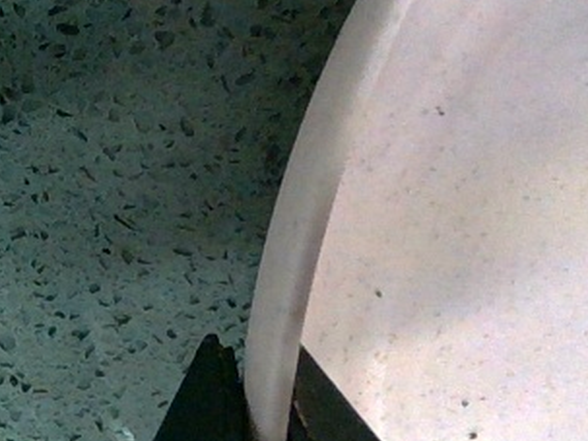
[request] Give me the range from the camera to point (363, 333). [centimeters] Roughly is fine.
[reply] 13
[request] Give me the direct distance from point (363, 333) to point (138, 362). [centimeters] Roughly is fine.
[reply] 4
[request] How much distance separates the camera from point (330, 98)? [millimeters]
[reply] 79
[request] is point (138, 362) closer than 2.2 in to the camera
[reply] No.
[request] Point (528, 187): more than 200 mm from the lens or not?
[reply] No.
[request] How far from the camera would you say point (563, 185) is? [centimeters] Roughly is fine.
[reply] 14
